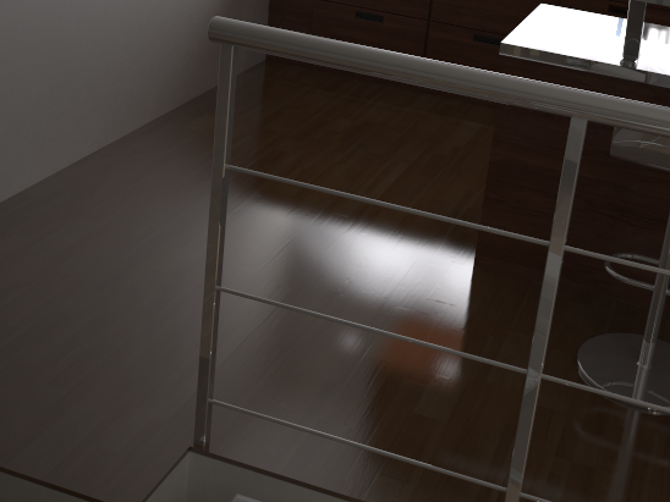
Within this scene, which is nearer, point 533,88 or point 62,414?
point 533,88

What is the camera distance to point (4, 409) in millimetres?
2754

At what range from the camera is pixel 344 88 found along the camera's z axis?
5.26m

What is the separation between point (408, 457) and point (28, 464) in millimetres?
879

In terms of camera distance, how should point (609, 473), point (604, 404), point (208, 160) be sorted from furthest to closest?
point (208, 160), point (604, 404), point (609, 473)

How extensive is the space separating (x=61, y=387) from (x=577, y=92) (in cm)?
156

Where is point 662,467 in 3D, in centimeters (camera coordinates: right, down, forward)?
(82, 54, 275)

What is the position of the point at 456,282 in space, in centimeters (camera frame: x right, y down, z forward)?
(40, 10, 354)

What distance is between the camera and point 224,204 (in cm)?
242

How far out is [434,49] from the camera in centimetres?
517

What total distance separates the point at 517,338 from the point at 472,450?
23.0 inches

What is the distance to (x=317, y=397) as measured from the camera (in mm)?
2901

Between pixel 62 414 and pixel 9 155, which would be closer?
pixel 62 414

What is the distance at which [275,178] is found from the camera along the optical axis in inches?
92.3

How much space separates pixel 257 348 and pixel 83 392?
0.49m

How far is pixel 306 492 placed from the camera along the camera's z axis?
261cm

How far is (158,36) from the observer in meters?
4.45

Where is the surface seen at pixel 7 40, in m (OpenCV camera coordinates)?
(-1.07, -0.69, 3.55)

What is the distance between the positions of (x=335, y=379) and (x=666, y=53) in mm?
1512

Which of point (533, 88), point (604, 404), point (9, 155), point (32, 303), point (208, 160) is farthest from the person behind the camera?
point (208, 160)

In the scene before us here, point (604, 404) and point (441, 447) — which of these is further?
point (604, 404)

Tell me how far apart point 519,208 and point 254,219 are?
3.09 ft

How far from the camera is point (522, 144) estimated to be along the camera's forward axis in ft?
11.2
